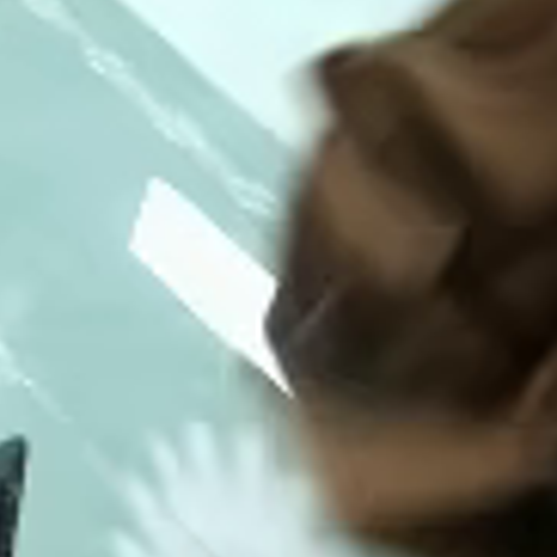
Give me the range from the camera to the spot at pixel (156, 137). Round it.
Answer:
40 centimetres.
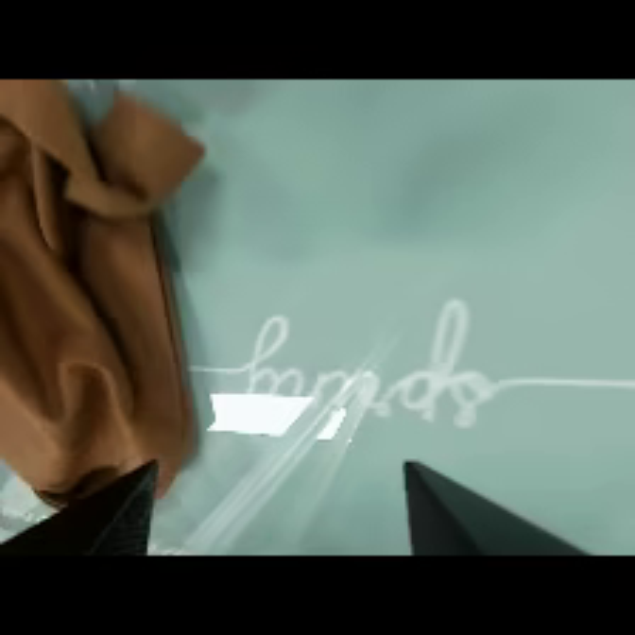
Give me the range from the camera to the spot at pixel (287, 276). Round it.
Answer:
24 centimetres.
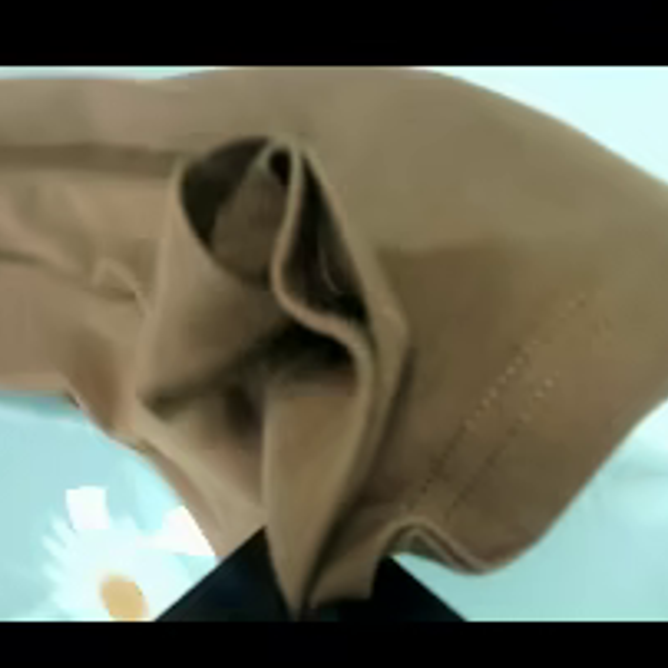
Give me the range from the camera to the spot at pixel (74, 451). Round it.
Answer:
40 centimetres.
